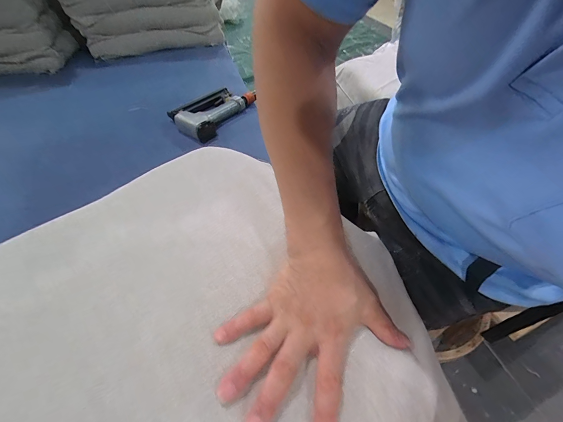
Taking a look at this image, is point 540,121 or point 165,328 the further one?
point 165,328

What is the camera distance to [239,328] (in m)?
0.295

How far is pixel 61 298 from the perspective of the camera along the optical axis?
30.9 cm

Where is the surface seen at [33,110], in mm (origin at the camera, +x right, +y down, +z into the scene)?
(-668, -270, 769)

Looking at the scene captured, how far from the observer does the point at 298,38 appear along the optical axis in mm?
253

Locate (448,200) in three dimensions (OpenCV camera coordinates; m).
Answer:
(0.161, -0.010, 0.275)

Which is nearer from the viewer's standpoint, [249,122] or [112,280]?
[112,280]

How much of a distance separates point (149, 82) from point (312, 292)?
92.4 centimetres

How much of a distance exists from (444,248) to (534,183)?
0.204m

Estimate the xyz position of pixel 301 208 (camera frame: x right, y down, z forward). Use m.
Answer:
(0.021, -0.002, 0.302)

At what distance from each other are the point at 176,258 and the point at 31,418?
0.584ft

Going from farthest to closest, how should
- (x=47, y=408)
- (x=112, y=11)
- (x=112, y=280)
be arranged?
1. (x=112, y=11)
2. (x=112, y=280)
3. (x=47, y=408)

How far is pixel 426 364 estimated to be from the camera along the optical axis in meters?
0.300

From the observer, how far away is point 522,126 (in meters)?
0.178

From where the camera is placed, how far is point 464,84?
19.2 cm

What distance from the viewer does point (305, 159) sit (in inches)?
11.27

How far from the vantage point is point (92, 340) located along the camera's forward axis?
28.1cm

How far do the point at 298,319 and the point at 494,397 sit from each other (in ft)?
3.527

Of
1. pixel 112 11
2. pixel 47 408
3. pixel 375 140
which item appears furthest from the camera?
pixel 112 11

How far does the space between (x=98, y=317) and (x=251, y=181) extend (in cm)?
26.1

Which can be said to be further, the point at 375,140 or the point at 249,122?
the point at 249,122

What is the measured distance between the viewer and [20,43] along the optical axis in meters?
0.828

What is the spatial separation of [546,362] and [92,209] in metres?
1.419
